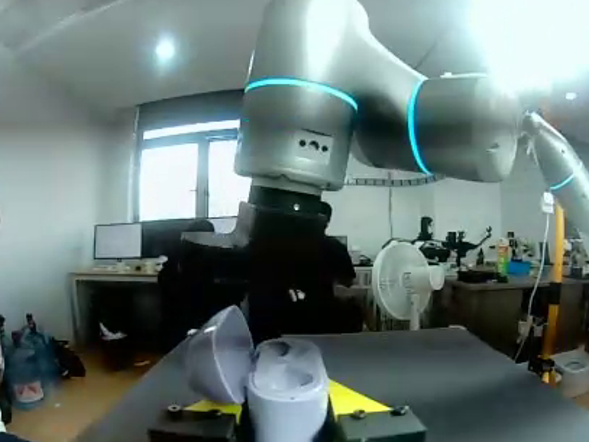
Input: Would you say the surface at (471, 216) or the surface at (405, 349) is farther from the camera?
Output: the surface at (471, 216)
Input: Is the surface at (226, 278) at a shallower depth than the surface at (83, 136)?
Output: yes
Input: Which is closer to the camera if you compare the surface at (136, 135) and the surface at (251, 270)?
Output: the surface at (251, 270)
Input: Compute the depth of the surface at (317, 218) in camera coordinates. Give it in cm. No need to be exact.
Output: approximately 25 cm
Input: Checking: how far is the surface at (83, 136) from the surface at (136, 135) (cm)? No need to be exact.
Output: approximately 70 cm
